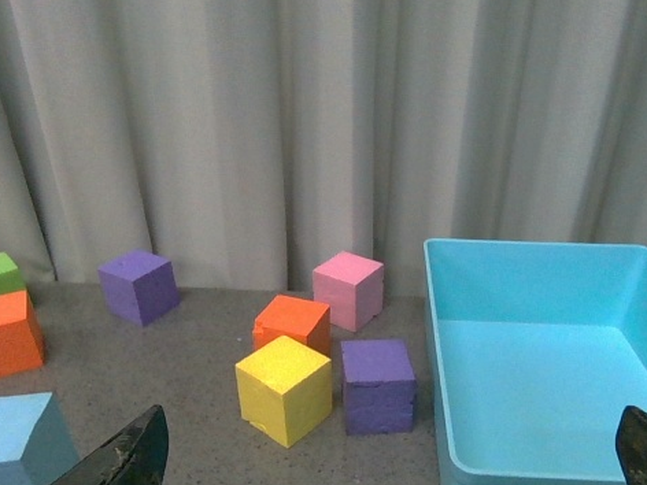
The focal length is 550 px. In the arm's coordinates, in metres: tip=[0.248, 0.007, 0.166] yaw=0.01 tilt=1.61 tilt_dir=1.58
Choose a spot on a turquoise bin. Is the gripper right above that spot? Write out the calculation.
Turquoise bin: pixel (542, 476)
Where the gripper would land: below the image
Error right in the image ≈ 0.104 m
Error up in the image ≈ 0.149 m
Image right, in the arm's axes = (cos(yaw), sin(yaw)) = (cos(0.01), sin(0.01)) = (1.000, 0.010)
Image up, in the arm's axes = (-sin(yaw), cos(yaw)) = (-0.010, 1.000)
Move = error right * image right + error up * image up = 0.104 * (1.000, 0.010) + 0.149 * (-0.010, 1.000) = (0.103, 0.150) m
Target = tip + move = (0.248, 0.007) + (0.103, 0.150) = (0.351, 0.157) m
Distance to move = sqrt(0.103^2 + 0.150^2) = 0.182 m
Lined up (within 0.02 m)? 0.182 >= 0.02, so no
